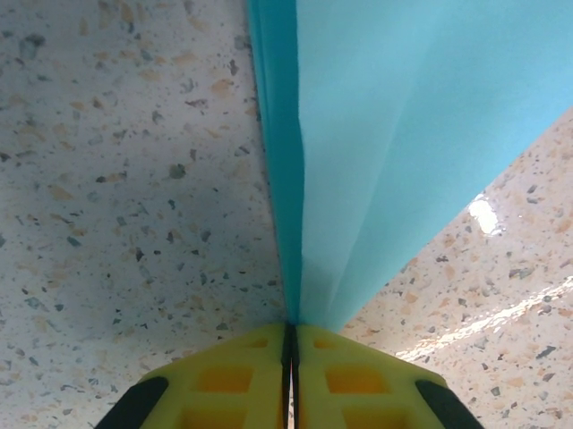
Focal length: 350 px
Operator: which way in the cam pic up or down so the jaws face the light-blue paper located at (398, 105)
Robot: up
Operator: Let me know the depth of the light-blue paper located at (398, 105). (in inches) No need to be exact.
Robot: 3
Operator: lateral delta fingertips to the light-blue paper located at (398, 105)
(in inches) No need to be exact.
Robot: right: 1
